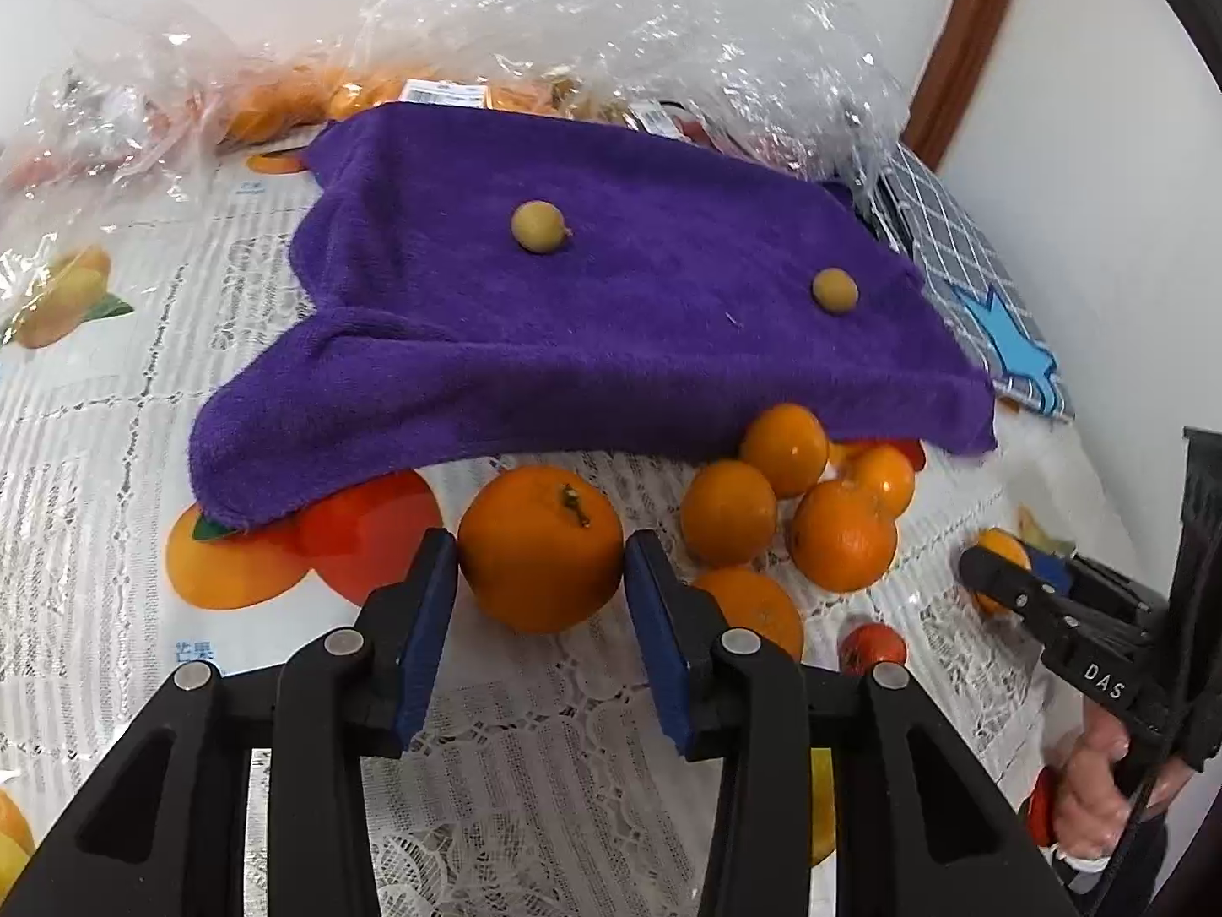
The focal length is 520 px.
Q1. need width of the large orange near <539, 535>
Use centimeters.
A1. 3.6 cm.

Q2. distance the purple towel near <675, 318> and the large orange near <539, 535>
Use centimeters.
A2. 15.0 cm.

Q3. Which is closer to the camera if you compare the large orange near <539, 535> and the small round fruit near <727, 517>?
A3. The large orange.

